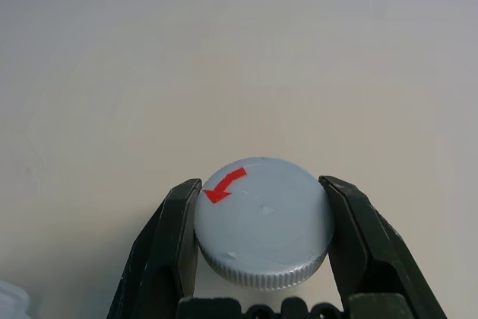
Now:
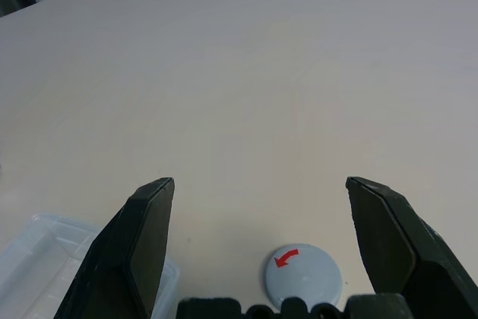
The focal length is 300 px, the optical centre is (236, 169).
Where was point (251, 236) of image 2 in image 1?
hidden
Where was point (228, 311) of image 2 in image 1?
on the gripper
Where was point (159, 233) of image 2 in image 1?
on the gripper
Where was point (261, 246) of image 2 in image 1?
hidden
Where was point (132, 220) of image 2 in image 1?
on the gripper
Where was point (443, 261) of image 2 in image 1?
on the gripper
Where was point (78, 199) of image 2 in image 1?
out of view
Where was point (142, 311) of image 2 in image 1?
on the gripper
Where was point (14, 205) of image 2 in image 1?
out of view
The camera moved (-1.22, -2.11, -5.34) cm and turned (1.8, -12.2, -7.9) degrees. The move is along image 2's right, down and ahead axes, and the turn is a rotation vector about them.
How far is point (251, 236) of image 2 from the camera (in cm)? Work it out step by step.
Match in image 1: hidden, so can't triangulate
Depth by eye ≈ 24.5 cm
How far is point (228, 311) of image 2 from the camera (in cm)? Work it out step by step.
Match in image 1: it moves with the camera, so can't triangulate
Depth by eye ≈ 6.1 cm
